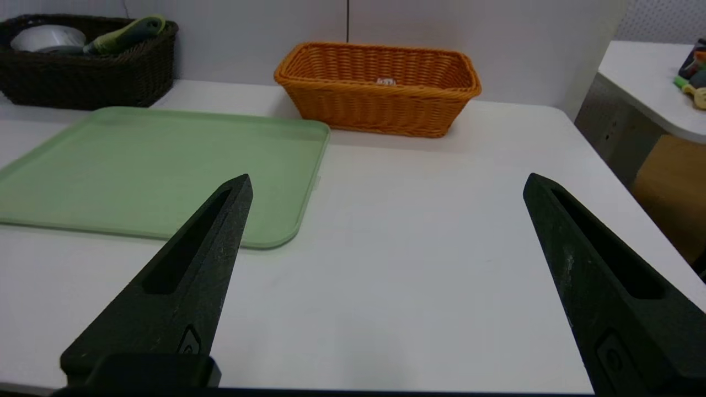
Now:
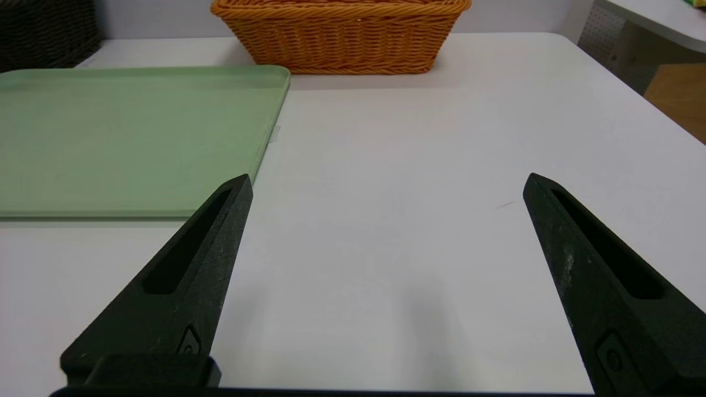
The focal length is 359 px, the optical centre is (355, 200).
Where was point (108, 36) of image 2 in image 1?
[179, 77]
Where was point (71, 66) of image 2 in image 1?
[151, 104]
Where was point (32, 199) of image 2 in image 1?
[137, 220]
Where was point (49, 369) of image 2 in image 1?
hidden
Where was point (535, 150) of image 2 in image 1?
[521, 216]
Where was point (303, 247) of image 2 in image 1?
[337, 278]
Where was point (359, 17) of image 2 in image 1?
[391, 95]
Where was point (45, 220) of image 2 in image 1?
[148, 238]
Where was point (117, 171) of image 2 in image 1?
[197, 203]
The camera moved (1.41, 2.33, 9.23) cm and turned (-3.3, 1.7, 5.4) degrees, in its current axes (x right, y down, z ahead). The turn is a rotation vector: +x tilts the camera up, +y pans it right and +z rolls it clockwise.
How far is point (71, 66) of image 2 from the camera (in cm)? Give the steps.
Same point in image 1: (151, 104)
Lens distortion: small
Corrected for the turn = (151, 104) rotated by (3.3, -1.7, -5.4) degrees = (124, 101)
Parallax in x = 124 - 71 = 53 px
Pixels from centre = 124 - 355 = -231 px
Depth = (focal length * move right - pixels from centre * move ahead) / parallax = (359 * 1.41 - (-231) * 9.23) / 53 = (506.19 - (-2132.13)) / 53 = 2638.32 / 53 = 49.8 cm
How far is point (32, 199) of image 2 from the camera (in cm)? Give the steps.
Same point in image 1: (137, 220)
Lens distortion: small
Corrected for the turn = (137, 220) rotated by (3.3, -1.7, -5.4) degrees = (125, 221)
Parallax in x = 125 - 32 = 93 px
Pixels from centre = 125 - 355 = -230 px
Depth = (focal length * move right - pixels from centre * move ahead) / parallax = (359 * 1.41 - (-230) * 9.23) / 93 = (506.19 - (-2122.9)) / 93 = 2629.09 / 93 = 28.3 cm
